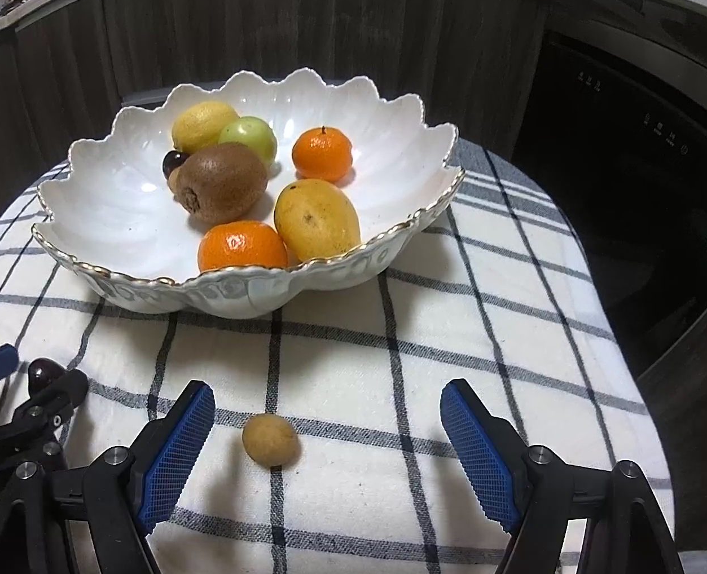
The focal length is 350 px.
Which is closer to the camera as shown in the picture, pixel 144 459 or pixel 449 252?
pixel 144 459

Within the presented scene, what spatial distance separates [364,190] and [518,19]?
67.2 cm

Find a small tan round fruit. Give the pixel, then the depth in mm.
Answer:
(269, 438), 123 mm

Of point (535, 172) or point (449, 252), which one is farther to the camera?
point (535, 172)

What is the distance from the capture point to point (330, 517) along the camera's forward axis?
119 mm

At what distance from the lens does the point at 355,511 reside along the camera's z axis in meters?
0.121

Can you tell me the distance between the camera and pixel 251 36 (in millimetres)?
577

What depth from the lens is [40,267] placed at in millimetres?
190

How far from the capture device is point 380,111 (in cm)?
26.8

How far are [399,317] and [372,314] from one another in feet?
0.051

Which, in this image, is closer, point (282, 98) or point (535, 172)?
point (282, 98)

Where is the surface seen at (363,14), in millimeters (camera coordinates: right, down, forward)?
(33, -555, 550)

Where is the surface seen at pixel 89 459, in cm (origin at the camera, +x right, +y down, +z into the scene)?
(-12.4, 8.3, 11.5)

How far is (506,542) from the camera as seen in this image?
0.110m

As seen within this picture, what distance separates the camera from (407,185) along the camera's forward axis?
0.231 metres

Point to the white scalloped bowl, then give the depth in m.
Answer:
[108,217], 0.205 m

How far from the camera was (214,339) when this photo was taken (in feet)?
0.567

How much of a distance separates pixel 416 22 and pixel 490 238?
1.954 ft

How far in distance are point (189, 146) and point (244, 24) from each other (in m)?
0.546
